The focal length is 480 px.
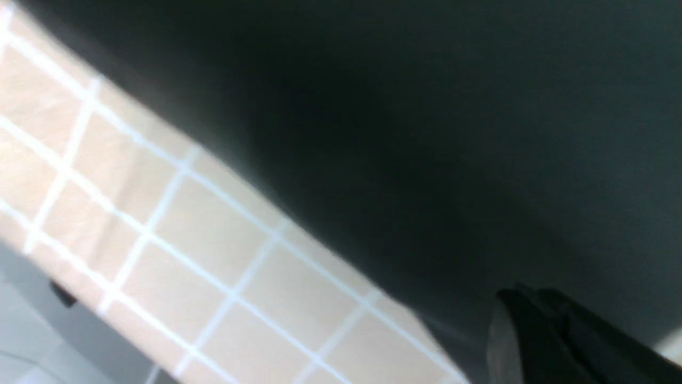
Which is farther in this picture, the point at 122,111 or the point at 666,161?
the point at 122,111

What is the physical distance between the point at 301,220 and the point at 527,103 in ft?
0.308

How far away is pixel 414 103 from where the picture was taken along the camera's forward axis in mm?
167

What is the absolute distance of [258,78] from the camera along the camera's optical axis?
17.8 cm

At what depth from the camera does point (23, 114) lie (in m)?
0.210

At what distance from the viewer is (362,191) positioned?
18.3 cm

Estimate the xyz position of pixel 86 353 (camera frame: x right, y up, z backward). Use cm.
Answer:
(-13.5, -7.8, -24.8)

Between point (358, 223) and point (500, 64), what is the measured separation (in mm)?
76

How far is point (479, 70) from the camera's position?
0.520ft

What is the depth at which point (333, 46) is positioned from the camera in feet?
0.548

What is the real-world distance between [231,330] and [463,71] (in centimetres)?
15.0

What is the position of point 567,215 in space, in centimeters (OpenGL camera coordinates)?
(7.4, -0.5, -16.7)

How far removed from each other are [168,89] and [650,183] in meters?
0.175

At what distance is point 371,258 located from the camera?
191 mm

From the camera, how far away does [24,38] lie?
0.197 meters

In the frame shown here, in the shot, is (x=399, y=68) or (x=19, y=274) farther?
(x=19, y=274)

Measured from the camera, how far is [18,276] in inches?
9.48

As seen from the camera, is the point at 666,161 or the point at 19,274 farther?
the point at 19,274

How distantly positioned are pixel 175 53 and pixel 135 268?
0.329 ft

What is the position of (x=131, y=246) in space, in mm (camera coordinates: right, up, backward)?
(-99, -21, -219)

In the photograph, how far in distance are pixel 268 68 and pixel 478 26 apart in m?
0.074
